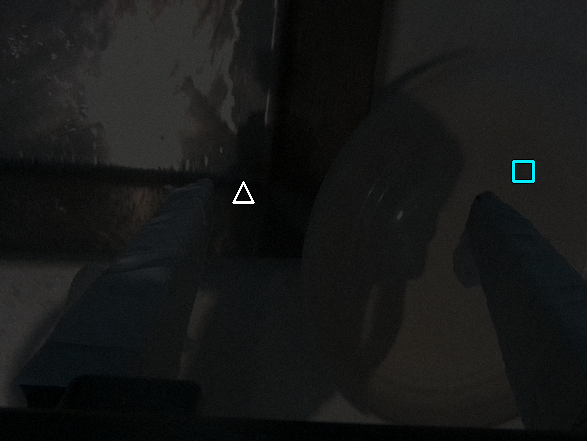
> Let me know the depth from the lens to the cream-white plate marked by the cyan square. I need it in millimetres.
213 mm
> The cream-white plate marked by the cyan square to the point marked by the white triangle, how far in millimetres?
240 mm
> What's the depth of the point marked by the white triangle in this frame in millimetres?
378 mm
